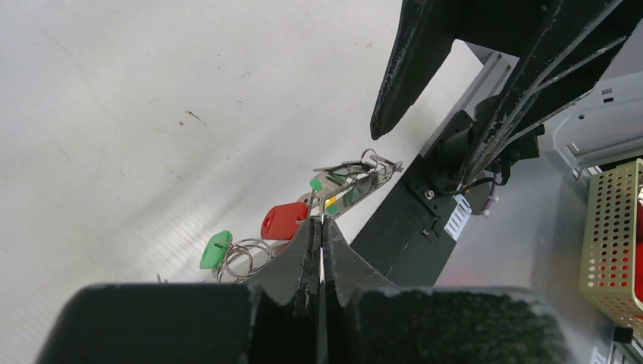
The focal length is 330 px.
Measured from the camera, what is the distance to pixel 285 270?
8.6cm

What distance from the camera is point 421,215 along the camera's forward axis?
1.501 ft

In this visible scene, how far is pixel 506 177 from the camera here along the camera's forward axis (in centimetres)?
41.2

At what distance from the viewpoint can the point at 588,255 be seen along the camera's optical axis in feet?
1.923

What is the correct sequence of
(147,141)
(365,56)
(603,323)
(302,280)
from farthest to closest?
1. (603,323)
2. (365,56)
3. (147,141)
4. (302,280)

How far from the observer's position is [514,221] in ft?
1.789

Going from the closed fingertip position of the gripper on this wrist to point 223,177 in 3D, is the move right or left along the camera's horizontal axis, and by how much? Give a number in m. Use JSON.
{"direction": "left", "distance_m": 0.107}

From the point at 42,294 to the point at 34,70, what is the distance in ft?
0.658

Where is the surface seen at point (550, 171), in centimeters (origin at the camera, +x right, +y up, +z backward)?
(43.5, 2.7, -62.8)

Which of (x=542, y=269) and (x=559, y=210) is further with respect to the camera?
(x=559, y=210)

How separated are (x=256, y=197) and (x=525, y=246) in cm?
45.3

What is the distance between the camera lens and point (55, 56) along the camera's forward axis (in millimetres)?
310

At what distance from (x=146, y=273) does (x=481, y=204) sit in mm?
468

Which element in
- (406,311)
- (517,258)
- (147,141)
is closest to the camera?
(406,311)

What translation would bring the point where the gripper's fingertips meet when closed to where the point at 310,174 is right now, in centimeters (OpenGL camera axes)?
(-1.7, 3.1, -24.8)

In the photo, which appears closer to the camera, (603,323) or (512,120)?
(512,120)

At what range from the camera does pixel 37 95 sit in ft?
0.968

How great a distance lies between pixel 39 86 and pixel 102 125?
61mm

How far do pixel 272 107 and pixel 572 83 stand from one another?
1.037 ft

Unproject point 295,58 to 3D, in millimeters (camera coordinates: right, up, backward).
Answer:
(-40, 165, -430)

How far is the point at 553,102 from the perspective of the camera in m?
0.135

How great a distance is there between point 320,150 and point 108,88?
233mm

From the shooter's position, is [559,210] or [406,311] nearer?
[406,311]

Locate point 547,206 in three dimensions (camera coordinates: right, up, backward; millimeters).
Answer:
(406, -39, -594)

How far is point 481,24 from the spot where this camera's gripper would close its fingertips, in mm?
121

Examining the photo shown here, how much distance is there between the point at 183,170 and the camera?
0.334 m

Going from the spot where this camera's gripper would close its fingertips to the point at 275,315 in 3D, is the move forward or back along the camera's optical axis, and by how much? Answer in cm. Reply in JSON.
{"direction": "back", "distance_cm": 10.7}
